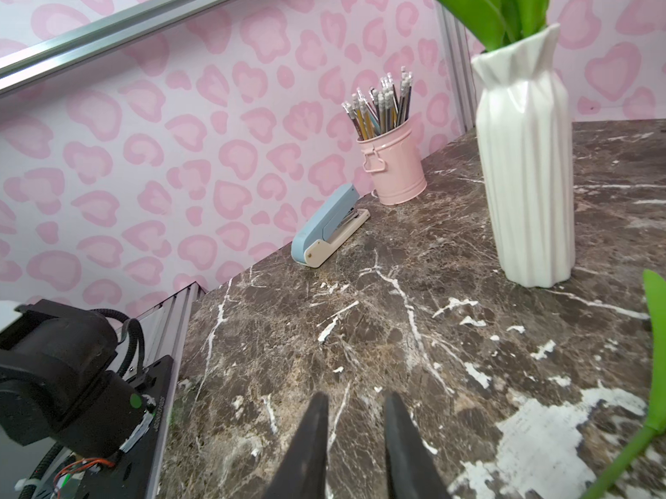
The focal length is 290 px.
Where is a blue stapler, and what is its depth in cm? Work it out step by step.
Position in the image: (335, 221)
Endpoints: (295, 260), (358, 197)
Size in pixels = √((358 − 295)² + (260 − 197)²) = 89 px
Physical size ≈ 14.5 cm
Depth = focal length × physical size ÷ size in pixels = 290 × 14.5 ÷ 89 = 47.2 cm
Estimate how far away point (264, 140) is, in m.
0.569
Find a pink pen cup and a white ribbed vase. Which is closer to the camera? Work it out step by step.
Pink pen cup: pixel (391, 163), depth ≈ 46.6 cm
White ribbed vase: pixel (522, 115), depth ≈ 18.5 cm
Depths: 18.5 < 46.6
Closer: white ribbed vase
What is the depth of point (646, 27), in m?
0.385
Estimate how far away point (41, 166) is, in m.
0.456
